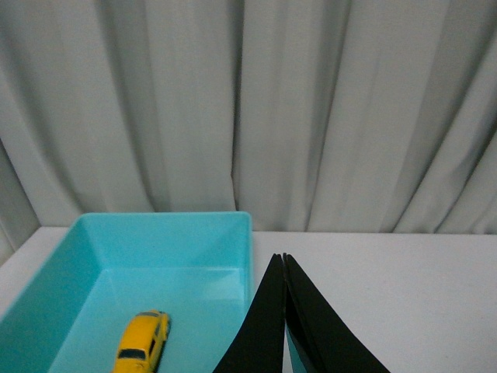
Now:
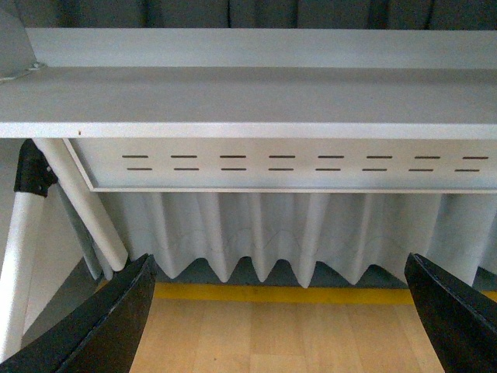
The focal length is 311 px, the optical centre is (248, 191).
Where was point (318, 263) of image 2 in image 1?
hidden
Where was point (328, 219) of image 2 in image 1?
hidden
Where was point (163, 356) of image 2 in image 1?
out of view
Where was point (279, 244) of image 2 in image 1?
hidden
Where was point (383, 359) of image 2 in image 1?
out of view
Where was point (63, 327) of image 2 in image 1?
on the gripper
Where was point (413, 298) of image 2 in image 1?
on the gripper
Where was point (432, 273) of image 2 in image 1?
on the gripper
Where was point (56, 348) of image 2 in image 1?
on the gripper
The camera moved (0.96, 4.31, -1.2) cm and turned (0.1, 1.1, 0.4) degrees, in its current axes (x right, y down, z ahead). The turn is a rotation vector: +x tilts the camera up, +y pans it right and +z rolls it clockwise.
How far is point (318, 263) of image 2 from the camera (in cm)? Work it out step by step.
Same point in image 1: hidden, so can't triangulate
Depth ≈ 82.3 cm
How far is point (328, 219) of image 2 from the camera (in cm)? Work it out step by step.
Same point in image 1: hidden, so can't triangulate
Depth ≈ 73.0 cm
